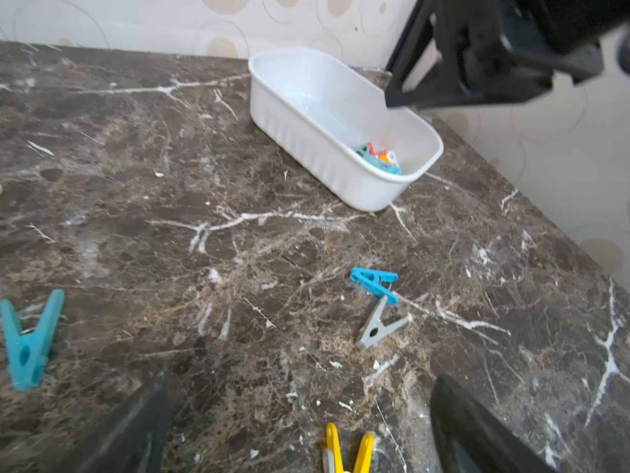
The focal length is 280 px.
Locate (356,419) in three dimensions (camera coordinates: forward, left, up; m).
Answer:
(0.210, -0.029, -0.124)

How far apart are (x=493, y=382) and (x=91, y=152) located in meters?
0.428

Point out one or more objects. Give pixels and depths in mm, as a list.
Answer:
- yellow clothespin (363,463): 185 mm
- teal clothespin (28,343): 158 mm

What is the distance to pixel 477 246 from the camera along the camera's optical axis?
1.243 ft

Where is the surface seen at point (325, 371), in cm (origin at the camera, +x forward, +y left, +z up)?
(22.2, -0.7, -9.7)

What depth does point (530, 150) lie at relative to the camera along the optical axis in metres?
0.549

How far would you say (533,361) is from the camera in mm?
298

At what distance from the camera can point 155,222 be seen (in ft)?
0.798

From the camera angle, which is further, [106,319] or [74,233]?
[74,233]

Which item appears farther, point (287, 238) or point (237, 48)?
point (237, 48)

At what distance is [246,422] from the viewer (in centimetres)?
18.5

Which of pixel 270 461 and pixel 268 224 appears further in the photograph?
pixel 268 224

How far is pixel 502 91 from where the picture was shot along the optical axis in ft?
0.535

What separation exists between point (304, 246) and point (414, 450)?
0.573ft

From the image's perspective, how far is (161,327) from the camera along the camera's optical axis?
19.9 cm

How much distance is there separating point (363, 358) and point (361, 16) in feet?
2.050

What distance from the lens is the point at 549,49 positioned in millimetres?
144
